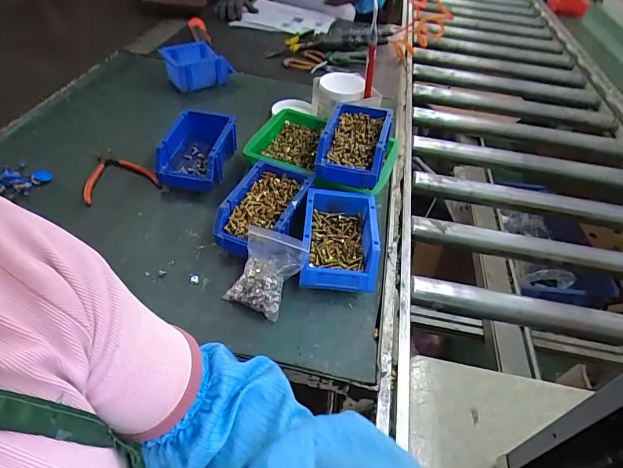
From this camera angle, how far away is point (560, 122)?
1168 mm

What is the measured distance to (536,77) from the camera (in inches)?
52.79

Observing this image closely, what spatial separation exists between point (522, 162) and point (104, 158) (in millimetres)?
933

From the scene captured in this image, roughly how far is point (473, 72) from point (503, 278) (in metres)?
0.707

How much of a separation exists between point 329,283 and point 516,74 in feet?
3.909

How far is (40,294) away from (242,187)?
42.9cm

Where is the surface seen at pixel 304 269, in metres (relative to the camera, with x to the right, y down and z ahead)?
(-0.009, 0.049, 0.538)

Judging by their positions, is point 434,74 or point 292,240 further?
point 434,74

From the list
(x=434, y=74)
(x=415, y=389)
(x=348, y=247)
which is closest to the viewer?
(x=415, y=389)

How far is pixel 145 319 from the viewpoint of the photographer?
27.5 cm

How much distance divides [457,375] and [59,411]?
0.465m

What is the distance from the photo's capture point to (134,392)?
242 millimetres

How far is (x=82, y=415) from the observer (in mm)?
211

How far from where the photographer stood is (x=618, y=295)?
1325 mm

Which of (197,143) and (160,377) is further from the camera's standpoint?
(197,143)

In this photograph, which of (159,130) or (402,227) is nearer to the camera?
(402,227)

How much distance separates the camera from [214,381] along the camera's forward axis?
0.961 feet

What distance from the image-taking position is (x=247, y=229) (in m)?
0.577

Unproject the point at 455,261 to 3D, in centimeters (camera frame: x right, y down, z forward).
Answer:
(46.9, 9.0, 127.0)

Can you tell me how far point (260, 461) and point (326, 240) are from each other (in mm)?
362

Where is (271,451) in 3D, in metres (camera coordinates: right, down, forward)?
(-0.028, 0.149, 0.268)

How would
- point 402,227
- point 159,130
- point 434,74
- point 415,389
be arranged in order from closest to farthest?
point 415,389 → point 402,227 → point 159,130 → point 434,74

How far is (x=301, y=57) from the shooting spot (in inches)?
42.43
